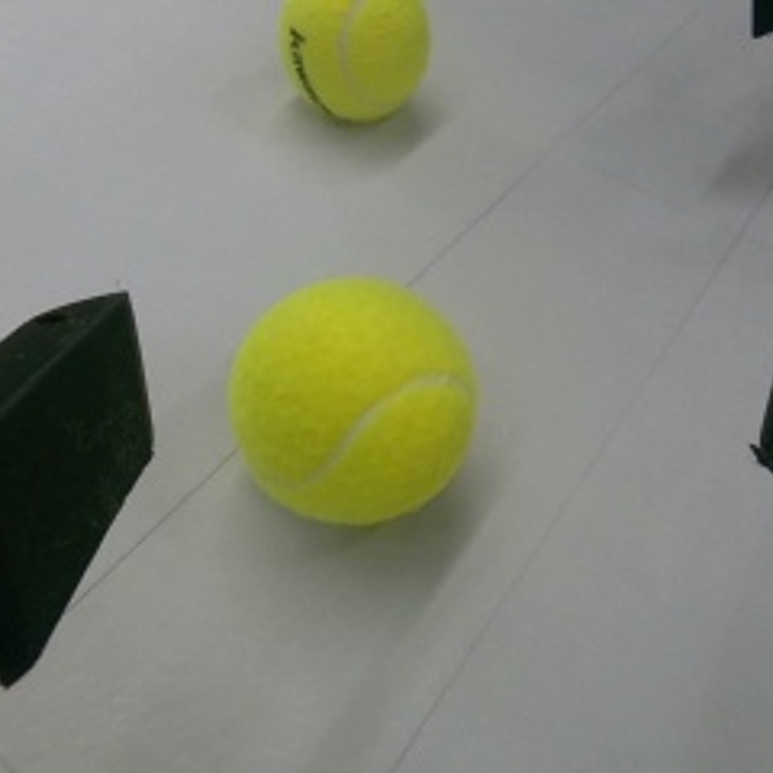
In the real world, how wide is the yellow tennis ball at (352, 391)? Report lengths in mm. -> ~62 mm.
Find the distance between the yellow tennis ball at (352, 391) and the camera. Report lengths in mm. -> ~162 mm.
